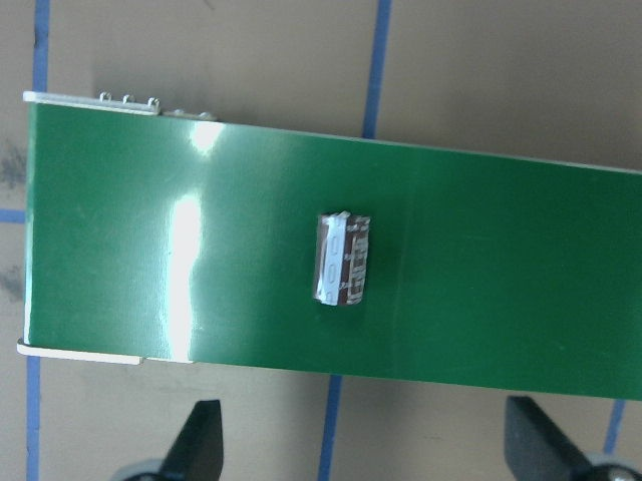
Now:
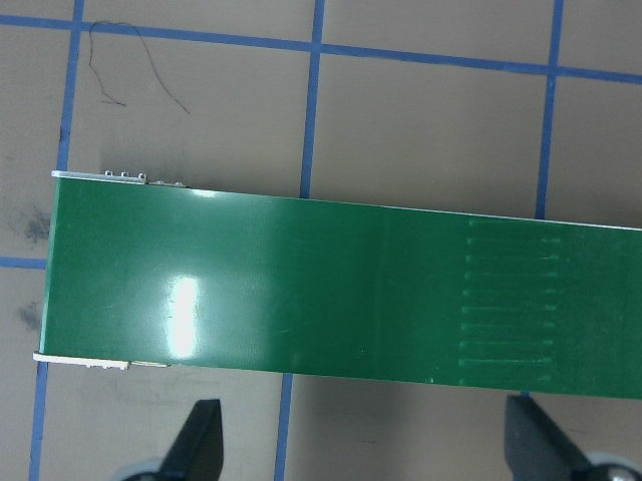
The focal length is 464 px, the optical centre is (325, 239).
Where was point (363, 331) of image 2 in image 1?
[453, 323]
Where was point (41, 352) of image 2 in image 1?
[26, 342]
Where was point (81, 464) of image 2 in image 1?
[89, 457]
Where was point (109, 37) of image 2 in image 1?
out of view
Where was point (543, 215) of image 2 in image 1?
out of view
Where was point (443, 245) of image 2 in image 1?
[572, 211]
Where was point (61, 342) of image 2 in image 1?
[49, 329]
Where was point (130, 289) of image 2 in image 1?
[141, 260]
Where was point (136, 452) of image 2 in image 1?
[155, 445]
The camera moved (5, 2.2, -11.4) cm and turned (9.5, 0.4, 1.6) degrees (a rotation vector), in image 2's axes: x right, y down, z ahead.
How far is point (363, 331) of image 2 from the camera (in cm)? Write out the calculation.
Same point in image 1: (453, 323)
Lens distortion: small
Corrected for the turn = (453, 323) rotated by (-9.5, -0.4, -1.6) degrees = (459, 402)
Shift in x = 459 - 363 = 96 px
Pixels from centre = 459 - 325 = 134 px
Depth = (focal length × move right - pixels from centre × move ahead) / shift = (464 × 5 - 134 × (-11.4)) / 96 = (2320 - (-1527.6)) / 96 = 3847.6 / 96 = 40.1 cm
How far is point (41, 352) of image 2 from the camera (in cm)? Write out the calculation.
Same point in image 1: (26, 342)
Lens distortion: small
Corrected for the turn = (26, 342) rotated by (-9.5, -0.4, -1.6) degrees = (9, 436)
Shift in y = 436 - 352 = 84 px
Pixels from centre = 436 - 239 = 197 px
Depth = (focal length × move down - pixels from centre × move ahead) / shift = (464 × 2.2 - 197 × (-11.4)) / 84 = (1020.8 - (-2245.8)) / 84 = 3266.6 / 84 = 38.9 cm
